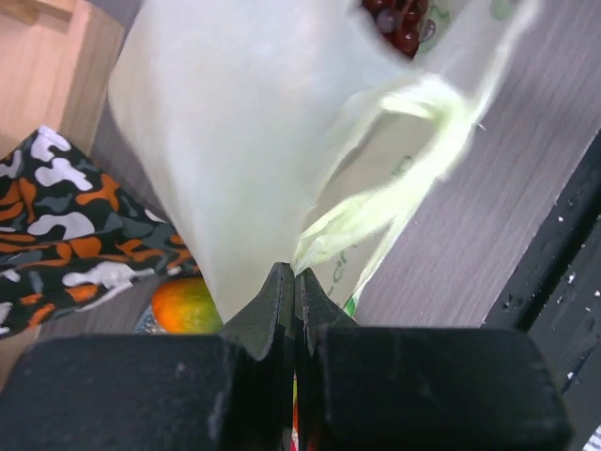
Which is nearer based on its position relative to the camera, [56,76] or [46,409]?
[46,409]

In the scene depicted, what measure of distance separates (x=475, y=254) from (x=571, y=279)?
95mm

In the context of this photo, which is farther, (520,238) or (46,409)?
(520,238)

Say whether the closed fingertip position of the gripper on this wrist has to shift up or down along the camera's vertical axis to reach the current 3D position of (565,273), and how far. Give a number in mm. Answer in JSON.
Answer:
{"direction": "down", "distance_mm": 28}

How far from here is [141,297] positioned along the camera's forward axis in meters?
0.409

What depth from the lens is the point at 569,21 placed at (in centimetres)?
33.7

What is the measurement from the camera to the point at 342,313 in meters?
0.093

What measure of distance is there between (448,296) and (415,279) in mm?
37

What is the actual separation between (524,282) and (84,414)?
1.390 feet

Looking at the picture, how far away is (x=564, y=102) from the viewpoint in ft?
1.130

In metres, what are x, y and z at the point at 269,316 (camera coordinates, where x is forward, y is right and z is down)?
(0.090, -0.008, 0.022)

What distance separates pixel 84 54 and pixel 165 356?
0.412 m

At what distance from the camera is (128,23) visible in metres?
0.381

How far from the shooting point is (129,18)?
1.250 ft

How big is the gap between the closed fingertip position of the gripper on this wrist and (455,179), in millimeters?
271

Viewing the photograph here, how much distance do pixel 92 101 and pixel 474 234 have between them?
413 millimetres

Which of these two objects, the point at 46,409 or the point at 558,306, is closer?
the point at 46,409

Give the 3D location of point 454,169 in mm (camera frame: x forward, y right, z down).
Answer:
(361, 151, -57)

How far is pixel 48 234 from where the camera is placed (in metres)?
0.334

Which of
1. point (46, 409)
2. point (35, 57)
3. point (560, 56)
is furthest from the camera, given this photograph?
point (35, 57)

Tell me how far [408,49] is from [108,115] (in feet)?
1.024

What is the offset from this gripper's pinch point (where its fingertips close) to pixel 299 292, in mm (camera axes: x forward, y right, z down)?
(-40, 3, 1)

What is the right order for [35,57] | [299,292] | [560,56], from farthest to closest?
1. [35,57]
2. [560,56]
3. [299,292]

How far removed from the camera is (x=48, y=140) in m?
0.350

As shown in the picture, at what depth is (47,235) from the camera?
334 millimetres

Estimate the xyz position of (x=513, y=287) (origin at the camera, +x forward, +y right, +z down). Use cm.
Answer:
(37.2, 21.6, 6.2)

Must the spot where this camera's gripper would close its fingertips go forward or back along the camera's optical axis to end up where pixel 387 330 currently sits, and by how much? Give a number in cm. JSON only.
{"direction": "back", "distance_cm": 11.5}
